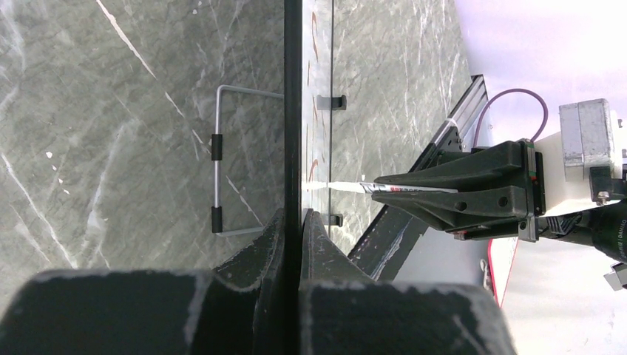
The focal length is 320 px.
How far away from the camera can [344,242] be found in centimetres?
46.7

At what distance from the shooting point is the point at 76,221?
248 millimetres

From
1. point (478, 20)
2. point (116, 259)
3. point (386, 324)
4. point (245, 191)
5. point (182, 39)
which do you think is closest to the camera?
point (386, 324)

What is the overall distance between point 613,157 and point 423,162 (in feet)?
1.38

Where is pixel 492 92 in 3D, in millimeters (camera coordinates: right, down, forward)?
(434, -211, 764)

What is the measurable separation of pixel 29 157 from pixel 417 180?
11.98 inches

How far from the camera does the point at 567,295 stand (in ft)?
3.17

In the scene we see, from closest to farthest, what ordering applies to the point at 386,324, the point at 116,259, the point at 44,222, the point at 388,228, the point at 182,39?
the point at 386,324, the point at 44,222, the point at 116,259, the point at 182,39, the point at 388,228

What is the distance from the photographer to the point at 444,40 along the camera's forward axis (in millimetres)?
623

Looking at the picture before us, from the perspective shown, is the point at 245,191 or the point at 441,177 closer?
the point at 441,177

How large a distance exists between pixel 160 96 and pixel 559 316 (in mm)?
1193

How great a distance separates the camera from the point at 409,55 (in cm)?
54.4

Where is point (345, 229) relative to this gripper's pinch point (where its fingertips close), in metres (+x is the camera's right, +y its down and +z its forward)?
(0.054, 0.056, 0.318)

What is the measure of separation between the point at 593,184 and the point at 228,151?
0.29 metres

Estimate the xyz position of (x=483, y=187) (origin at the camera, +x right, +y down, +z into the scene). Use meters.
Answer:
(0.144, 0.007, 0.267)

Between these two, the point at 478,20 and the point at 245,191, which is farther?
the point at 478,20

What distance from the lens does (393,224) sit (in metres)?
0.55

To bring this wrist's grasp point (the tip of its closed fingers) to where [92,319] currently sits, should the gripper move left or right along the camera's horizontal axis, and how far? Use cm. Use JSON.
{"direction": "left", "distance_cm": 1.6}

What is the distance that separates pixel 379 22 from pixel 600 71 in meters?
0.47

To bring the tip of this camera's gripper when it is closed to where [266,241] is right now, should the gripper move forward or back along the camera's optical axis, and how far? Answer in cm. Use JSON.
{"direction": "back", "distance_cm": 4.9}

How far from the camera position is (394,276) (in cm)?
55.3

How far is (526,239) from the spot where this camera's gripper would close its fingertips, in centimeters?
18.6

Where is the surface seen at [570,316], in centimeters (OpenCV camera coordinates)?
(76.3, 40.4, 93.4)

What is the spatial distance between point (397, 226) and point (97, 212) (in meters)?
0.44

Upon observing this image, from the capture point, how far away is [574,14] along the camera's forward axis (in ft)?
1.90

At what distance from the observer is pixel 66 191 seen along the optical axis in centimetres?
24.3

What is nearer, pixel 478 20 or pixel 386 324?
pixel 386 324
